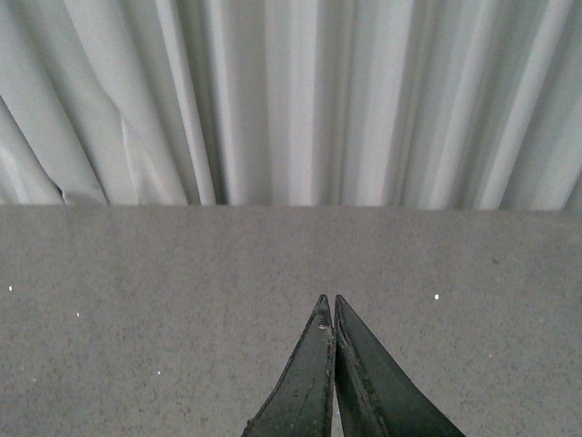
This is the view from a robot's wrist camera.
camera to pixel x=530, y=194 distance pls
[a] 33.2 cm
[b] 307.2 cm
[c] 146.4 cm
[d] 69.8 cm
d
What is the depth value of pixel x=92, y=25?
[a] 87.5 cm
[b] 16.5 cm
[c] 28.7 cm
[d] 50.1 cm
d
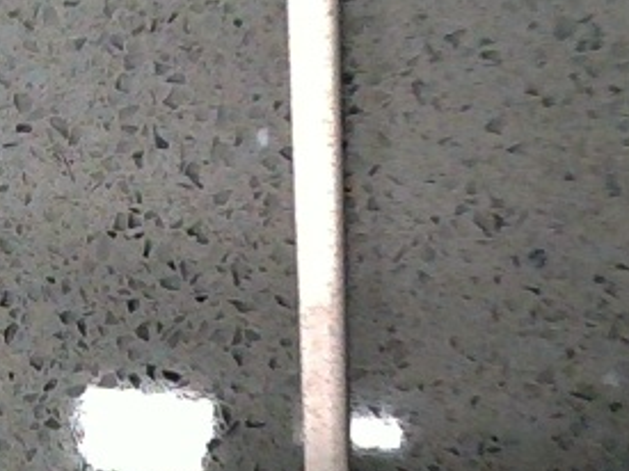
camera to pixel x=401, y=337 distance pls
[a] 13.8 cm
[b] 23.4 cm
a
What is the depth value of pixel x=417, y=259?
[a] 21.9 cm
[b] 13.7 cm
b
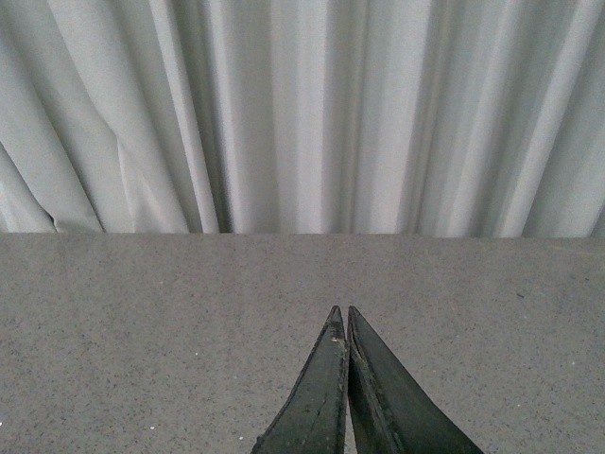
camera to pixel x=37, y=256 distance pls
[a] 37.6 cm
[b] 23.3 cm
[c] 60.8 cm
c
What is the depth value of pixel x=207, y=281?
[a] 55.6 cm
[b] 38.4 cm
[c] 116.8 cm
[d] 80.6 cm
a
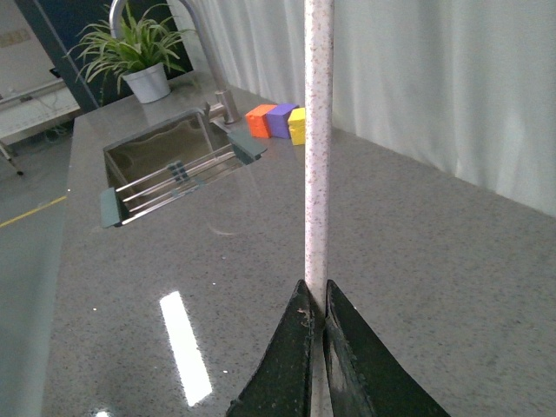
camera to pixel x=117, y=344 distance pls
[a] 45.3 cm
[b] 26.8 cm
a
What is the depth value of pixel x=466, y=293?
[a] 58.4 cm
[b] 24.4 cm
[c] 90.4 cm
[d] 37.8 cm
d
